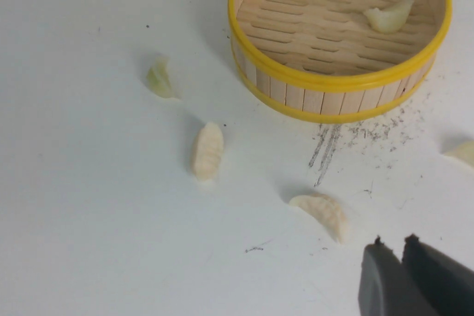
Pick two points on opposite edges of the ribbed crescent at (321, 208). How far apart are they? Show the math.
Real size ≈ 5.2 cm
Opposite edges: (303, 194), (348, 229)
Size in the image = sqrt((348 - 303)^2 + (229 - 194)^2) = 57 px
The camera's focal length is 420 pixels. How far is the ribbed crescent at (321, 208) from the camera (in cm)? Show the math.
Distance from the camera = focal length * real size / size in the image = 420 * 5.2 / 57 = 38.3 cm
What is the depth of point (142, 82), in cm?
48.6
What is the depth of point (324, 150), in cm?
42.2
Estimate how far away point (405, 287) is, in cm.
9.0
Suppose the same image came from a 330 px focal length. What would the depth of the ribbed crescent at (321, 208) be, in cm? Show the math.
Distance from the camera = focal length * real size / size in the image = 330 * 5.2 / 57 = 30.1 cm
